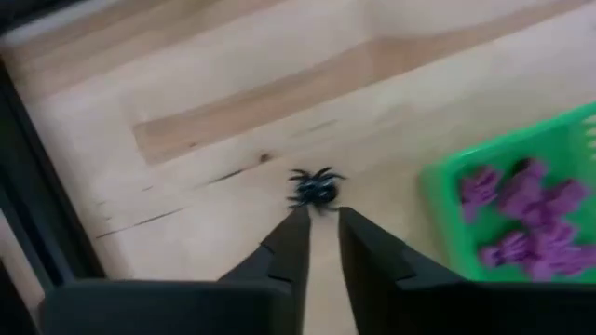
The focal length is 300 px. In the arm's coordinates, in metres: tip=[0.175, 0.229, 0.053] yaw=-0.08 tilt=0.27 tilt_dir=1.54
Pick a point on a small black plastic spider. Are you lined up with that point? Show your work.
Small black plastic spider: pixel (315, 190)
Going straight down, the gripper lands at: (320, 195)
Offset right in the picture ≈ -0.002 m
Offset up in the picture ≈ 0.003 m
Picture right, in the arm's axes = (cos(yaw), sin(yaw)) = (cos(-0.08), sin(-0.08)) = (0.997, -0.080)
Picture up, in the arm's axes = (-sin(yaw), cos(yaw)) = (0.080, 0.997)
Move = offset right × picture right + offset up × picture up = -0.002 × (0.997, -0.080) + 0.003 × (0.080, 0.997) = (-0.002, 0.003) m
New position = tip + move = (0.175, 0.229) + (-0.002, 0.003) = (0.173, 0.232) m
Length of the move = √((-0.002)² + 0.003²) = 0.004 m
Lined up (within 0.02 m)? 0.004 < 0.02, so yes
